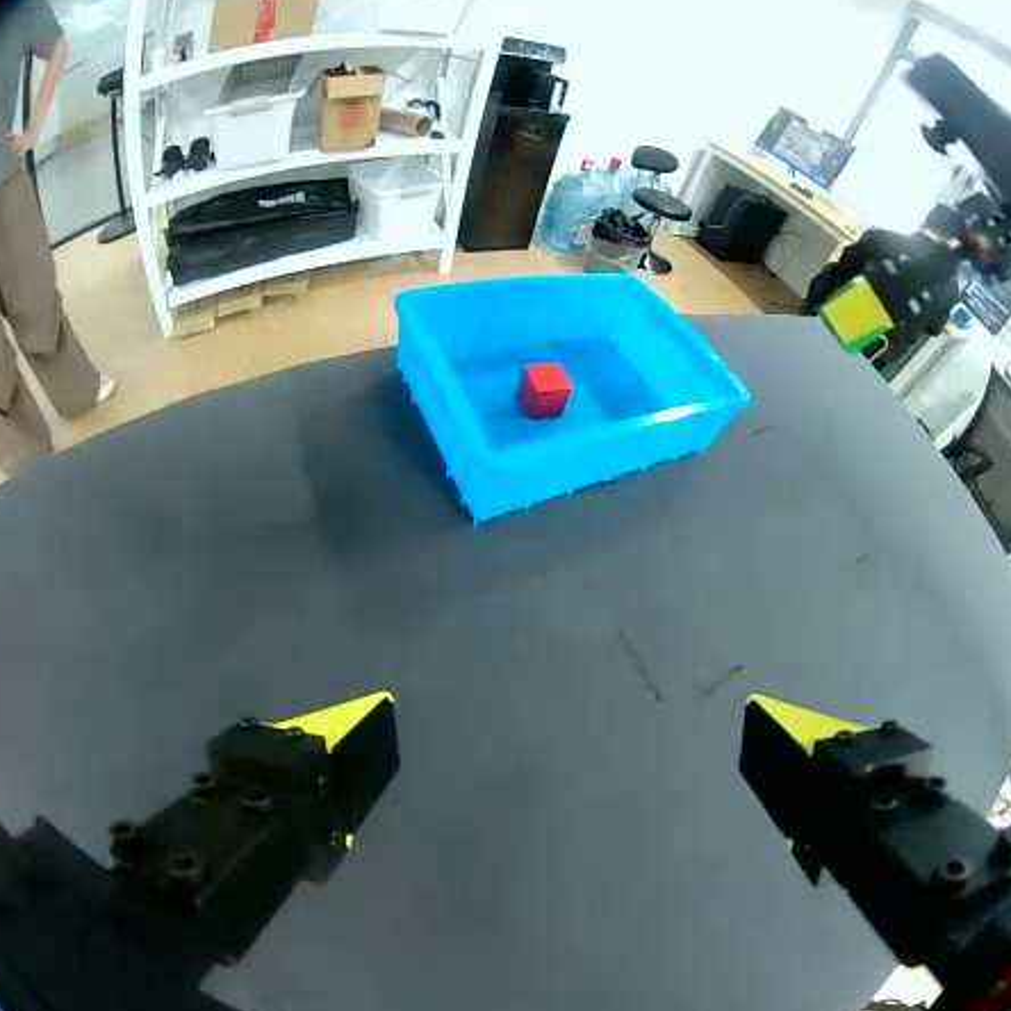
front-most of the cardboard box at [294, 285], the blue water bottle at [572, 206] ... the cardboard box
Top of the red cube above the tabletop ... 3.6 cm
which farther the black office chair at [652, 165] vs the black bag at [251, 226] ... the black office chair
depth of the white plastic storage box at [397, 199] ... 127.6 cm
